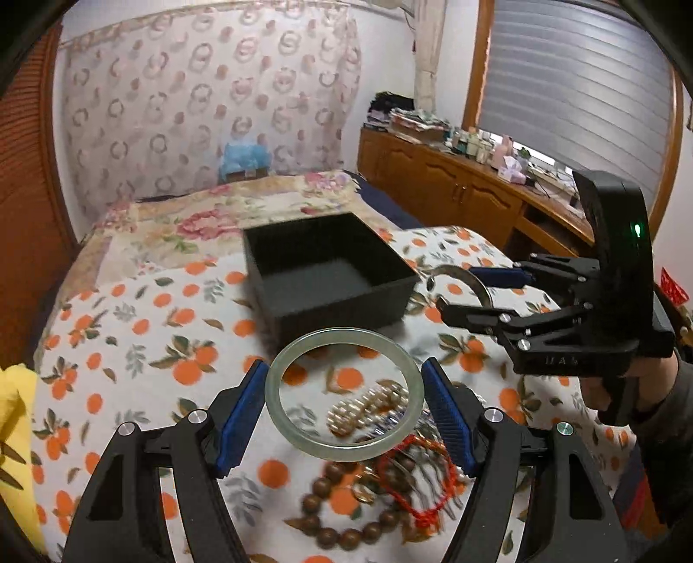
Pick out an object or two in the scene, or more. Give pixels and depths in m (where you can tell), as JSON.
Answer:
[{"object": "brown bead bracelet", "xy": [347, 524]}, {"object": "orange-print cloth", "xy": [130, 347], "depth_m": 0.189}, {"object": "red cord", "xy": [416, 477]}, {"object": "yellow cloth", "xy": [13, 416]}, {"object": "pale green jade bangle", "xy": [277, 403]}]

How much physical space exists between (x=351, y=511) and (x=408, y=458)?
5.3 cm

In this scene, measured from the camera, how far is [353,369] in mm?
214

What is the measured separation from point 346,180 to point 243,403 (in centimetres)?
142.8

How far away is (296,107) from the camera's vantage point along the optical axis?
5.308 ft

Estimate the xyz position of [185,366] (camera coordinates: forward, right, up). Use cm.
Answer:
(19.0, -13.7, -6.1)

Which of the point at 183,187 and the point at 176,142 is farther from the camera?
the point at 183,187

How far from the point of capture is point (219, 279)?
27.1 centimetres

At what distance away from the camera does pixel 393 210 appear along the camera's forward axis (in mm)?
1159

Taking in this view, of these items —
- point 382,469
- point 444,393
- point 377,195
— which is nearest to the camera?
point 444,393

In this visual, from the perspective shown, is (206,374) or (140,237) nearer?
(206,374)

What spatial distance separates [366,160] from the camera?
6.734 feet

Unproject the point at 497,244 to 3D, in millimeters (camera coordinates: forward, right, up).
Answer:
(1231, 800, 267)

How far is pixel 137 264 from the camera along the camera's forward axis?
683 mm

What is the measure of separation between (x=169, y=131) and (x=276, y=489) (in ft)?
6.777

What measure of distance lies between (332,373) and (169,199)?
1323mm

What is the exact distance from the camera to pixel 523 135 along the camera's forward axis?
1.224 metres

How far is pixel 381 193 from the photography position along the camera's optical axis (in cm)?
130.3
